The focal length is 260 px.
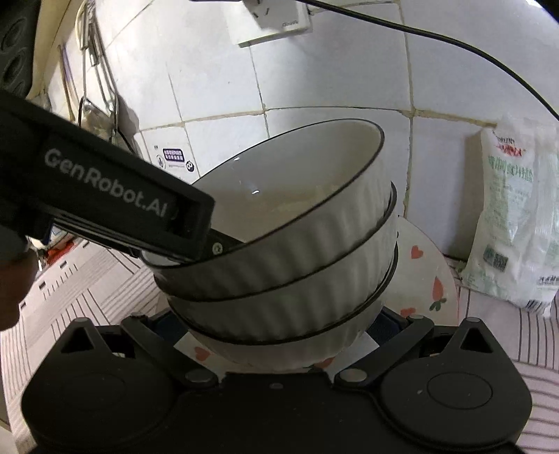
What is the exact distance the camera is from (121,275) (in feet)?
0.923

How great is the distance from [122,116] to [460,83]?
1.809ft

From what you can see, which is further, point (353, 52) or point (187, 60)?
point (187, 60)

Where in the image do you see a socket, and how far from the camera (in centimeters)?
(275, 21), 16.8 centimeters

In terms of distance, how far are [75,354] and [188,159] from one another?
1.225 feet

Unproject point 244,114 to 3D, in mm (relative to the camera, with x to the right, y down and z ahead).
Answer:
(-34, -145, 268)

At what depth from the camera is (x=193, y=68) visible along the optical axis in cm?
25.8

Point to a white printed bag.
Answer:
[514,223]

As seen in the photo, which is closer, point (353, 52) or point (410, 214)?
point (353, 52)

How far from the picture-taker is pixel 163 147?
399 millimetres

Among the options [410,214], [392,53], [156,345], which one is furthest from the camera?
[410,214]

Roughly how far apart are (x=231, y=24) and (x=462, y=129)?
0.773 ft

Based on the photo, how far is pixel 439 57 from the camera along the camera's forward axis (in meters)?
0.124

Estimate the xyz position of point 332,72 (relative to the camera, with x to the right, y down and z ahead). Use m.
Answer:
(0.049, -0.146, 0.184)

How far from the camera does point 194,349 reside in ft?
0.505

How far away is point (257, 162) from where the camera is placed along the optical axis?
14.5 centimetres

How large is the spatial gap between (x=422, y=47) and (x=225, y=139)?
252mm

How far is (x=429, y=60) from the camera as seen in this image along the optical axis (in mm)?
131

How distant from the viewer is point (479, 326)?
2.62 inches
